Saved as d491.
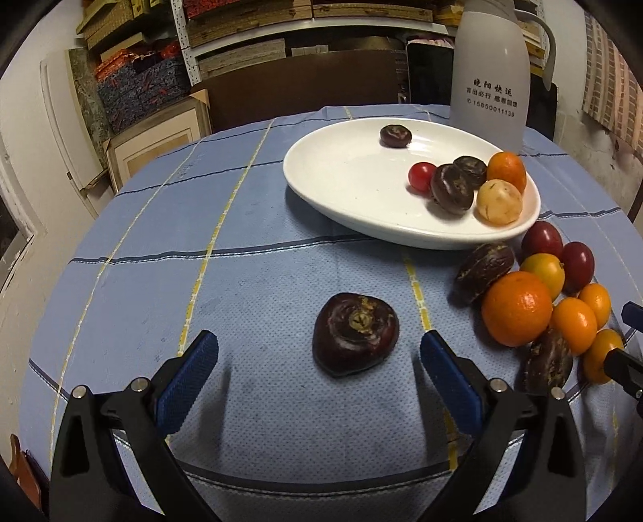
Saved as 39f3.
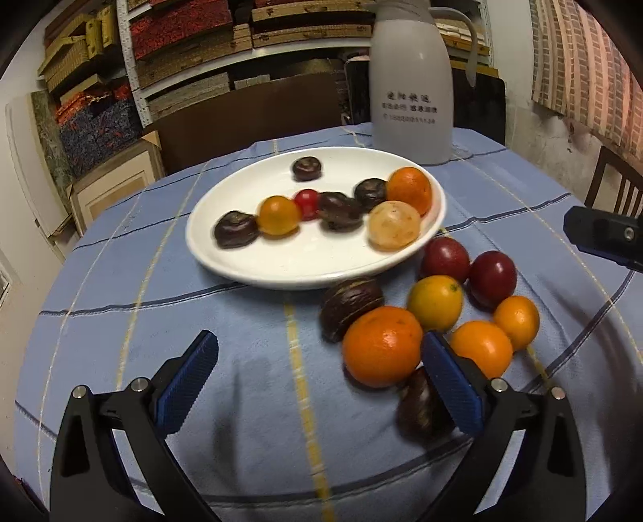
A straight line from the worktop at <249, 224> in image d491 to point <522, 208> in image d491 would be 0.24 m long.
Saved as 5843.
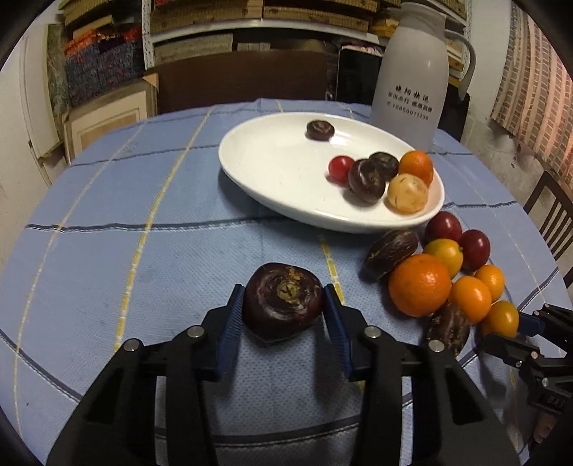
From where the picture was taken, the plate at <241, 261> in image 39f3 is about 0.21 m away.
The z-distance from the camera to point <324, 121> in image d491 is 0.40 m.
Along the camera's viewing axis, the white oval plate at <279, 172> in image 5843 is 0.24 m out.
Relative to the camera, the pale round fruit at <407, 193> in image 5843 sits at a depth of 0.18 m.
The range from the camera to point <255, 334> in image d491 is 0.14 m.
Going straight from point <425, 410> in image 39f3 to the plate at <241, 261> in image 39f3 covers 0.18 m.
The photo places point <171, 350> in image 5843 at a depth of 0.07 m.
